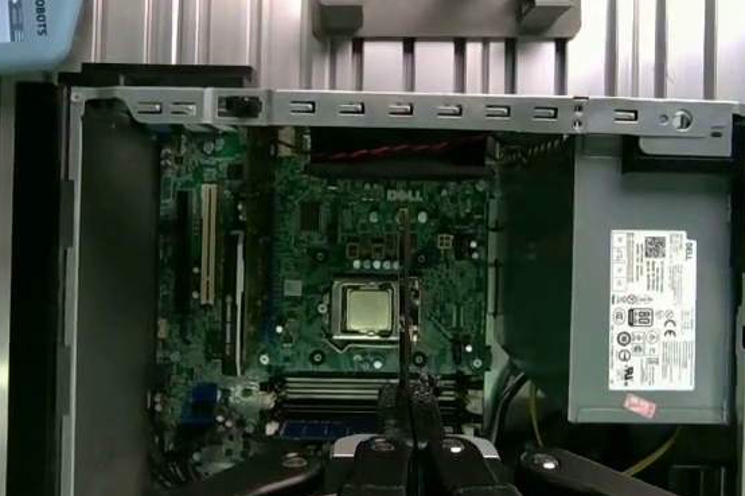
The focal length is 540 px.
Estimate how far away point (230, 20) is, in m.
0.41
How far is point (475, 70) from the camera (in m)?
0.41
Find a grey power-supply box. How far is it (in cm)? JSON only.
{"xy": [631, 288], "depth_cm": 25.7}
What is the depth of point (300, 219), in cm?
39.5
